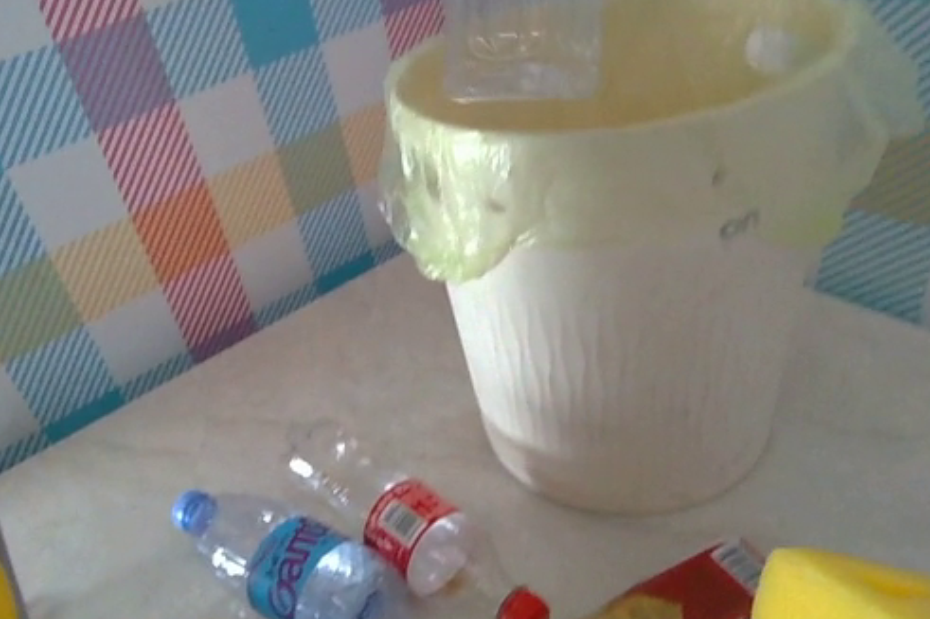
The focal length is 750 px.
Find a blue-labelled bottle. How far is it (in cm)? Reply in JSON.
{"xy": [322, 585], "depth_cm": 45.8}
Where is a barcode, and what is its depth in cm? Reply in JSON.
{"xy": [733, 557], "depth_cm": 40.9}
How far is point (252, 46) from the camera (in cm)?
76.1
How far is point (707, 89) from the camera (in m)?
0.52
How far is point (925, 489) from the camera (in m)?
0.49
